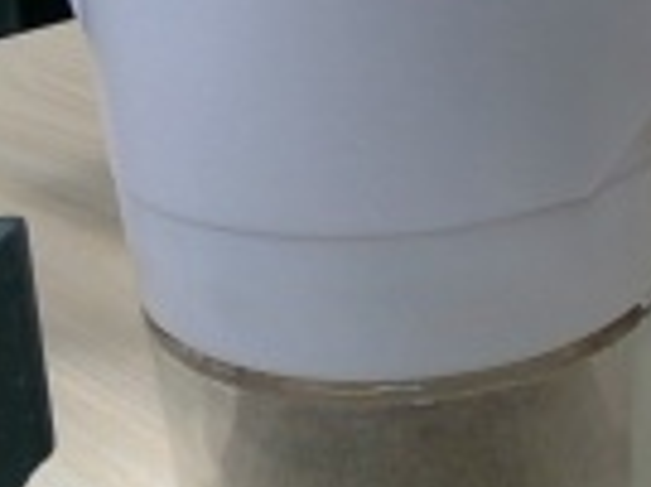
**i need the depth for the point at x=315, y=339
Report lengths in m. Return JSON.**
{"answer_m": 0.110}

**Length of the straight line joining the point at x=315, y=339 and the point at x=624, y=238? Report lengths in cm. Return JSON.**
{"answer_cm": 3.4}

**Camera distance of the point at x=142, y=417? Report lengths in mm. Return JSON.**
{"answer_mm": 290}

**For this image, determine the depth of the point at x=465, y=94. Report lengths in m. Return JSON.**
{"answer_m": 0.093}

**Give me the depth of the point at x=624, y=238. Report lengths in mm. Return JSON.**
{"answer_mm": 109}

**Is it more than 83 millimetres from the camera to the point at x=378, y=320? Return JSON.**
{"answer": true}

